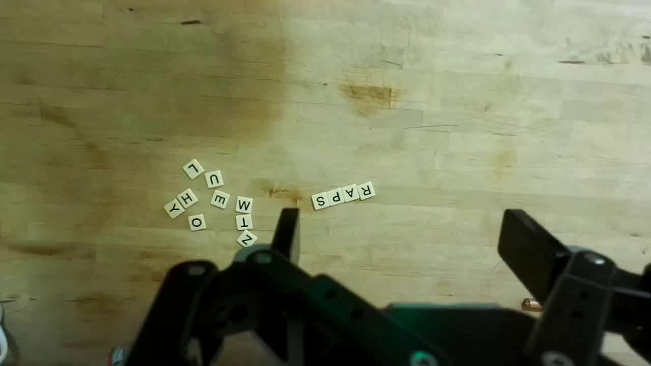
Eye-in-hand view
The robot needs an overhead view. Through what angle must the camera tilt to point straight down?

9 deg

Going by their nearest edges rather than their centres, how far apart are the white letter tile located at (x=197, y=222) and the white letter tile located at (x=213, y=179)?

3.5 cm

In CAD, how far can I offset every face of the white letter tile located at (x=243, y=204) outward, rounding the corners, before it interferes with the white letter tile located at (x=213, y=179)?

2.4 cm

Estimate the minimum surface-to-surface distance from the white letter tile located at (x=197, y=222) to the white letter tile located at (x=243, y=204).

4.2 cm

